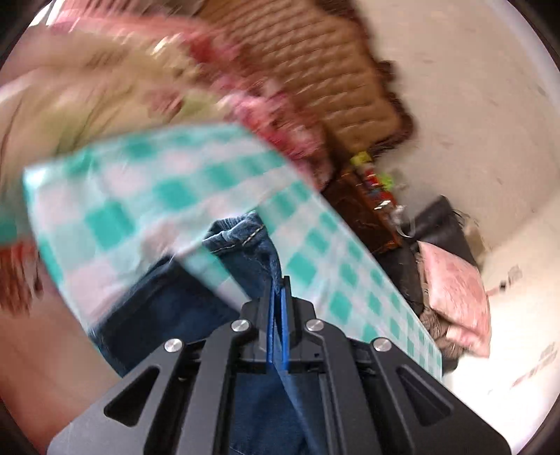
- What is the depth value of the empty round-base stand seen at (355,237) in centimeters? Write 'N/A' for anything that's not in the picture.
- N/A
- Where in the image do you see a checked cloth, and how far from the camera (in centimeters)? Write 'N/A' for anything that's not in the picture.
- (139,195), 24.6 cm
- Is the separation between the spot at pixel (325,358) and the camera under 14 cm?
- yes
